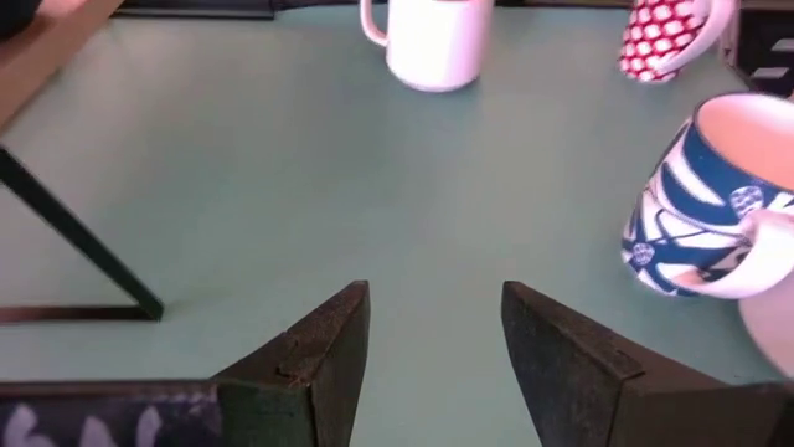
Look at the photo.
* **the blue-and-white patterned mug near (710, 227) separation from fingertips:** 0.18 m
